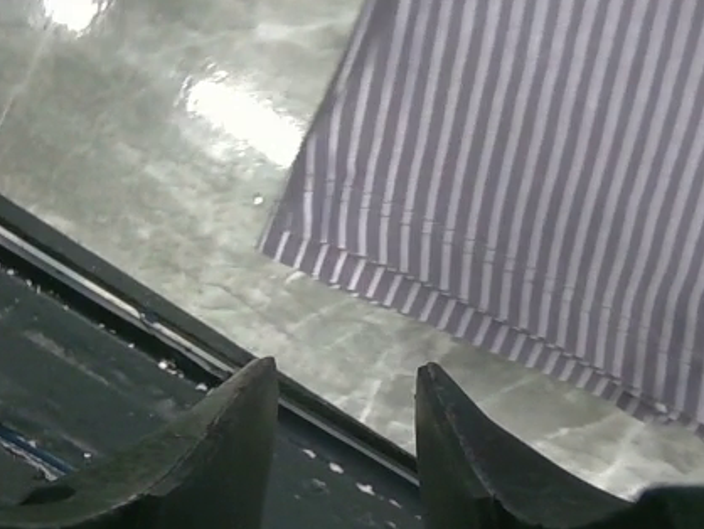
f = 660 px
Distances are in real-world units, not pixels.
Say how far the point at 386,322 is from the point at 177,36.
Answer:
110 mm.
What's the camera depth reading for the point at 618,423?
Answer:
223 mm.
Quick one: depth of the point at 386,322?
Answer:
221 mm.
